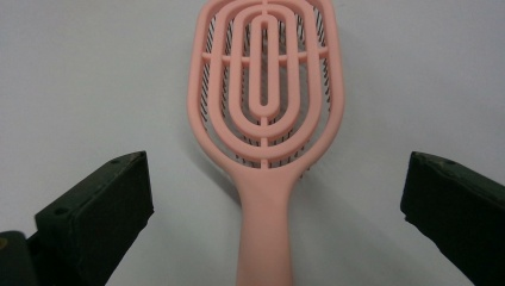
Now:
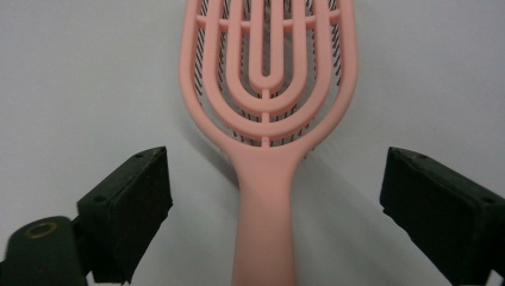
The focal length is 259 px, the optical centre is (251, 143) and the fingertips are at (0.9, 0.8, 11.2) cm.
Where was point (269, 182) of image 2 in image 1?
[268, 200]
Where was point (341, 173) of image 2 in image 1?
[336, 190]
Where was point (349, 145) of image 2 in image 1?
[342, 165]
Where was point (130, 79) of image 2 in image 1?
[140, 106]
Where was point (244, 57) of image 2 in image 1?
[245, 87]
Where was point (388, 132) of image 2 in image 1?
[379, 153]
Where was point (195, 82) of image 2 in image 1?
[201, 110]
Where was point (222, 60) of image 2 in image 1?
[225, 90]
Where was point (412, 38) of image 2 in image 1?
[397, 65]
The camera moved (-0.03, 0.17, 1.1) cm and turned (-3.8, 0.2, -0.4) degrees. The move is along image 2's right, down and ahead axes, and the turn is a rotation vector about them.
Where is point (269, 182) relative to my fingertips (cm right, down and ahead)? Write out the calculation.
Match in image 1: (268, 200)
Lens distortion: small
With the camera's turn undone = (268, 200) rotated by (3.8, -0.2, 0.4) degrees = (267, 182)
Parallax in x = 267 - 269 = -2 px, too small to triangulate
Depth by eye ≈ 9.7 cm
Right of the camera = (x - centre x) · depth / focal length = (269 - 251) · 9.7 / 259 = 0.7 cm
Down from the camera = (y - centre y) · depth / focal length = (182 - 143) · 9.7 / 259 = 1.5 cm
Offset = (right, down, depth) - fingertips = (0.7, 1.5, 9.7) - (0.9, 0.8, 11.2) = (-0.2, 0.7, -1.5) cm
Between the fingers? yes
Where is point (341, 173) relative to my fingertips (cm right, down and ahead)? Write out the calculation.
Match in image 1: (336, 190)
Lens distortion: small
With the camera's turn undone = (336, 190) rotated by (3.8, -0.2, 0.4) degrees = (334, 173)
Parallax in x = 334 - 341 = -7 px, too small to triangulate
Depth by eye ≈ 12.7 cm
Right of the camera = (x - centre x) · depth / focal length = (341 - 251) · 12.7 / 259 = 4.4 cm
Down from the camera = (y - centre y) · depth / focal length = (173 - 143) · 12.7 / 259 = 1.5 cm
Offset = (right, down, depth) - fingertips = (4.4, 1.5, 12.7) - (0.9, 0.8, 11.2) = (3.5, 0.7, 1.5) cm
Between the fingers? maybe
